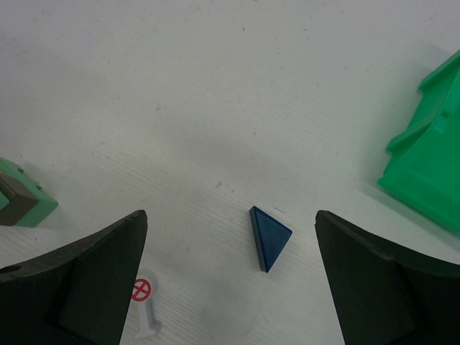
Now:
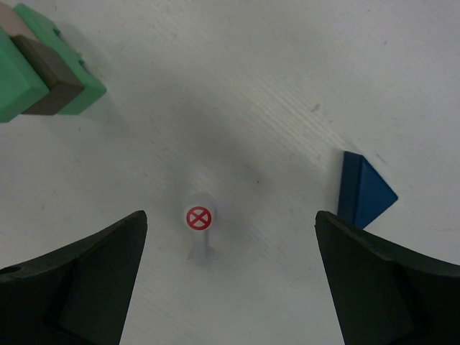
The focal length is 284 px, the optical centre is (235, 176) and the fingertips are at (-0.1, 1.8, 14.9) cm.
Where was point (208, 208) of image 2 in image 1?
[147, 279]
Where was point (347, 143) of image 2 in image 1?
[250, 204]
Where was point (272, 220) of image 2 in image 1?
[207, 280]
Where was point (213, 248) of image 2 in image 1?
[159, 321]
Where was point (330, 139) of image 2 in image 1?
[236, 204]
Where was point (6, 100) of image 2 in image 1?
out of view
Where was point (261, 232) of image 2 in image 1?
[200, 294]
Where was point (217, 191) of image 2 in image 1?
[155, 265]
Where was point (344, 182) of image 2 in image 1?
[254, 232]
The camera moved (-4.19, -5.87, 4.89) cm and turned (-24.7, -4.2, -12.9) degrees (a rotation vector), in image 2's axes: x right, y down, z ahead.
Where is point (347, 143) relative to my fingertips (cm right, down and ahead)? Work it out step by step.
In image 1: (250, 204)
Lens distortion: small
Without the rotation = (250, 204) rotated by (24.7, 4.2, 12.9) degrees = (280, 84)
Shift in x = 280 - 347 = -67 px
Pixels from centre = 280 - 235 = 45 px
Depth = (focal length · move right - pixels from centre · move ahead) / shift = (284 · (-4.19) - 45 · 4.89) / (-67) = (-1189.96 - 220.05) / (-67) = -1410.01 / (-67) = 21.0 cm
Right of the camera = (x - centre x) · depth / focal length = (347 - 235) · 21.0 / 284 = 8.3 cm
Down from the camera = (y - centre y) · depth / focal length = (143 - 176) · 21.0 / 284 = -2.4 cm
Offset = (right, down, depth) - fingertips = (8.3, -2.4, 21.0) - (-0.1, 1.8, 14.9) = (8.4, -4.2, 6.1) cm
Between the fingers? no
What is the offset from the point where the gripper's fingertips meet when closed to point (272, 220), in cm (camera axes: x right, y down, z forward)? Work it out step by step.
In image 1: (207, 280)
Lens distortion: small
Without the rotation = (207, 280) rotated by (24.7, 4.2, 12.9) degrees = (221, 148)
Shift in y = 148 - 220 = -72 px
Pixels from centre = 148 - 176 = -28 px
Depth = (focal length · move down - pixels from centre · move ahead) / shift = (284 · (-5.87) - (-28) · 4.89) / (-72) = (-1667.08 - (-136.92)) / (-72) = -1530.16 / (-72) = 21.3 cm
Right of the camera = (x - centre x) · depth / focal length = (272 - 235) · 21.3 / 284 = 2.8 cm
Down from the camera = (y - centre y) · depth / focal length = (220 - 176) · 21.3 / 284 = 3.3 cm
Offset = (right, down, depth) - fingertips = (2.8, 3.3, 21.3) - (-0.1, 1.8, 14.9) = (2.9, 1.5, 6.4) cm
Between the fingers? no
